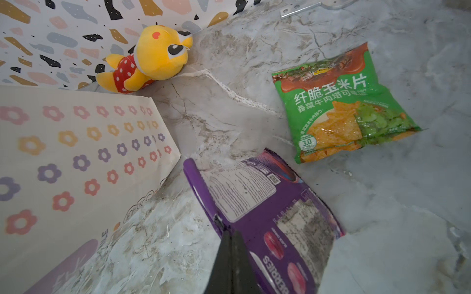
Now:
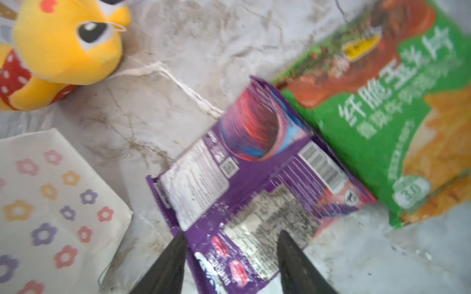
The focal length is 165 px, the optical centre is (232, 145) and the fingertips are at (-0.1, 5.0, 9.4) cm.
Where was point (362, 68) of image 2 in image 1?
[316, 80]
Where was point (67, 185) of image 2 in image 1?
[153, 126]
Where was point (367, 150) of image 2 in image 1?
[297, 118]
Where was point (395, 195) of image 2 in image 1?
[299, 141]
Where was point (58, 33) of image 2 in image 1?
[158, 49]
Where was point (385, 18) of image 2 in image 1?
[340, 60]
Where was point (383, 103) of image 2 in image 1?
[316, 99]
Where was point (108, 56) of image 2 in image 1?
[180, 63]
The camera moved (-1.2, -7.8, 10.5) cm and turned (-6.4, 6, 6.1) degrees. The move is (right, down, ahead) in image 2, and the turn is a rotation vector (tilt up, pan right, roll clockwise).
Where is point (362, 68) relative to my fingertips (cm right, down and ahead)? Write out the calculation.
Match in image 1: (316, 80)
Lens distortion: small
With the camera's turn undone = (316, 80) rotated by (6.4, -6, -6.1) degrees = (291, 53)
Parallax in x = 291 − 362 = -71 px
Pixels from centre = 291 − 232 = 59 px
Depth = (focal length × move right − pixels from centre × move ahead) / parallax = (165 × (-1.2) − 59 × 10.5) / (-71) = (-198 − 619.5) / (-71) = -817.5 / (-71) = 11.5 cm
Right of the camera ≈ 9.2 cm
Down from the camera ≈ -5.1 cm
Offset = (right, down, depth) − fingertips = (9.2, -5.1, 11.5) − (-0.1, 5.0, 9.4) = (9.3, -10.1, 2.1) cm
Is that point where the fingertips would close? no
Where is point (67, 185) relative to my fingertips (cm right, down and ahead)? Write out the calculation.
Match in image 1: (153, 126)
Lens distortion: small
With the camera's turn undone = (153, 126) rotated by (6.4, -6, -6.1) degrees = (126, 116)
Parallax in y = 116 − 185 = -69 px
Pixels from centre = 116 − 145 = -29 px
Depth = (focal length × move down − pixels from centre × move ahead) / parallax = (165 × (-7.8) − (-29) × 10.5) / (-69) = (-1287 − (-304.5)) / (-69) = -982.5 / (-69) = 14.2 cm
Right of the camera ≈ -14.2 cm
Down from the camera ≈ 3.2 cm
Offset = (right, down, depth) − fingertips = (-14.2, 3.2, 14.2) − (-0.1, 5.0, 9.4) = (-14.1, -1.8, 4.8) cm
Is that point where the fingertips would close? no
